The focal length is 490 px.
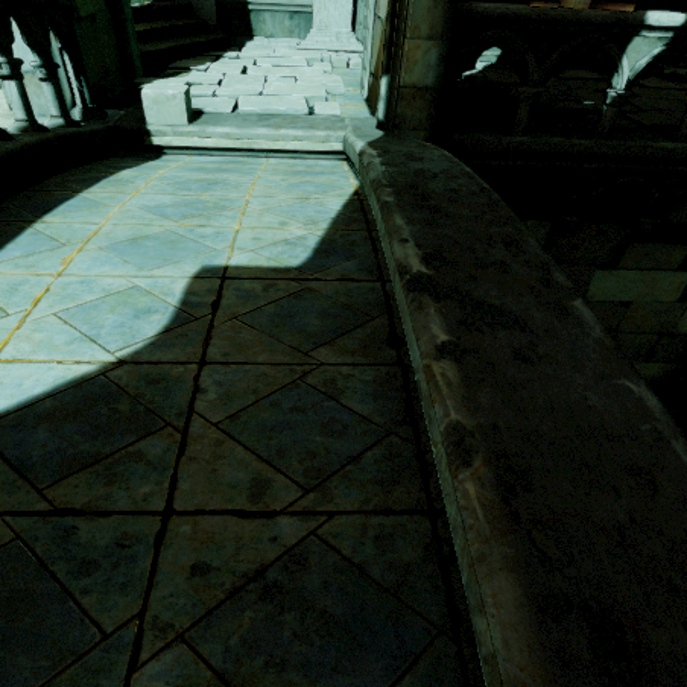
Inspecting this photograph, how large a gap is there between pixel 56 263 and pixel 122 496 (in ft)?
5.97

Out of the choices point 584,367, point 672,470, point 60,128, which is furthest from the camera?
point 60,128

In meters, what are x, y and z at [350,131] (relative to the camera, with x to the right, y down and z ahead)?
(0.07, -2.44, 6.07)

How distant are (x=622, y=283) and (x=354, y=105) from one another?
15.7ft

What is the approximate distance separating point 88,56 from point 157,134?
138 centimetres

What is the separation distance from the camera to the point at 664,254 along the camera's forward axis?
7.44 m

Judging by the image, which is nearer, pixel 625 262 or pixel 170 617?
pixel 170 617

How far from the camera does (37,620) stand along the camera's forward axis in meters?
1.28

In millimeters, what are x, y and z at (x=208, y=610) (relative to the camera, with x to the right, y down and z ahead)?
(-397, 787, 1336)

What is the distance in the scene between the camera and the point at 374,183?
11.2 feet

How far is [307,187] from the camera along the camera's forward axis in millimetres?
4500

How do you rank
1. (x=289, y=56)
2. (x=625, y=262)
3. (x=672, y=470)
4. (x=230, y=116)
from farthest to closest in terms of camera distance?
(x=289, y=56) → (x=625, y=262) → (x=230, y=116) → (x=672, y=470)

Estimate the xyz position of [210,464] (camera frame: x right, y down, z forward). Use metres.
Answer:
(-0.49, 0.45, 1.74)

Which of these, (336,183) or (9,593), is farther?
(336,183)

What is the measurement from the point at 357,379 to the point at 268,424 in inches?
18.5

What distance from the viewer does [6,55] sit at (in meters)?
4.22

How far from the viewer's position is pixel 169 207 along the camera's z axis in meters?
3.76

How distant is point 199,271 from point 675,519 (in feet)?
8.21

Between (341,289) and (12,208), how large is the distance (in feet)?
8.39

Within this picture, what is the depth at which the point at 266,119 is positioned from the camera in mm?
6334

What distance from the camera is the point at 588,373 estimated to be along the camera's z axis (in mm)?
1782

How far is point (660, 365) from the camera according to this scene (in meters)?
8.73

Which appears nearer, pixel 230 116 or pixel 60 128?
pixel 60 128
